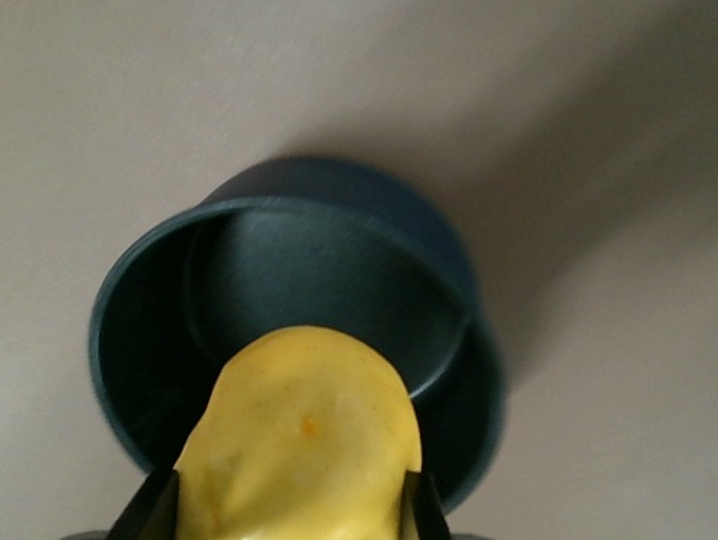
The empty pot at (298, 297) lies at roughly 28.8 centimeters from the camera.
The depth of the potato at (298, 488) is 13.5 centimeters.
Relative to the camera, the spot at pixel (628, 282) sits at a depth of 27.9 centimeters.
